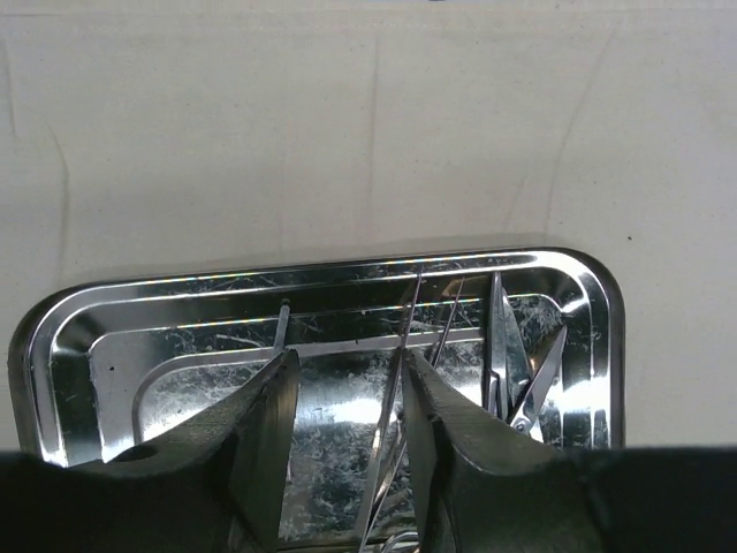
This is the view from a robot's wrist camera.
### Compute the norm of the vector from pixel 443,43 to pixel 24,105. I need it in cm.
Just about 16.4 cm.

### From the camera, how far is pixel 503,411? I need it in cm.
It's 19.5 cm away.

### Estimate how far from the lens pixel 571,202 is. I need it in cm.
Depth: 19.3 cm.

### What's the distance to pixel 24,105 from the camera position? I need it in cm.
Close to 16.8 cm.

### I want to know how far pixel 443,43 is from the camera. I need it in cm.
Pixel 443,43 sits about 18.1 cm away.

